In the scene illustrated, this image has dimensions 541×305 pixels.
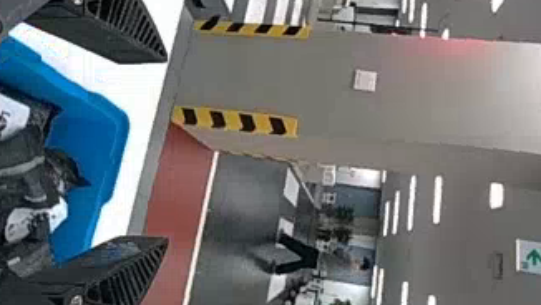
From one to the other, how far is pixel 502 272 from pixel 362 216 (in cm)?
815.5

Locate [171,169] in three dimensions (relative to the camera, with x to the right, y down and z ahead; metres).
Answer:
(-0.691, 0.121, 2.586)

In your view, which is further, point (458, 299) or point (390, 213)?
point (390, 213)

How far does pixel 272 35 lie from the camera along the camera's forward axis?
2.27 meters

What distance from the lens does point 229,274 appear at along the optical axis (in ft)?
13.39

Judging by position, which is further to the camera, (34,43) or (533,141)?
(533,141)

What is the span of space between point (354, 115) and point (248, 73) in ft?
2.30

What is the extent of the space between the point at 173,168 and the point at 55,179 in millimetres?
2238

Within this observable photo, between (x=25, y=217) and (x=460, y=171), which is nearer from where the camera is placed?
(x=25, y=217)

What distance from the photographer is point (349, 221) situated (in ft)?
37.66

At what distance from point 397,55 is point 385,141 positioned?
53.7 centimetres

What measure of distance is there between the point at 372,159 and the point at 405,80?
1.992ft

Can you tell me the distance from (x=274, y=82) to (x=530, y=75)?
145.3cm

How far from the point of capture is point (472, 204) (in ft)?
14.20

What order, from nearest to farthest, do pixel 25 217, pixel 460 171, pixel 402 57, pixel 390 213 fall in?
1. pixel 25 217
2. pixel 402 57
3. pixel 460 171
4. pixel 390 213

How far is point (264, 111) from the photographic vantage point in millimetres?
2139

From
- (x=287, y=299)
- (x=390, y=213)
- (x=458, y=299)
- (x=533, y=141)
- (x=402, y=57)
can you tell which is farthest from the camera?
(x=390, y=213)

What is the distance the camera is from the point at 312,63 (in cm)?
217.0

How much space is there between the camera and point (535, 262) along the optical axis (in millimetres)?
2461

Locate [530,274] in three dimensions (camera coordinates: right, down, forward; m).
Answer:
(2.119, 0.998, 2.805)

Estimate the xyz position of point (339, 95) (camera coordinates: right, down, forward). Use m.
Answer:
(0.404, -0.336, 2.083)

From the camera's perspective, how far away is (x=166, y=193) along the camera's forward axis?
2565 millimetres

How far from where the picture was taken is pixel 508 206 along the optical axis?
3332 mm
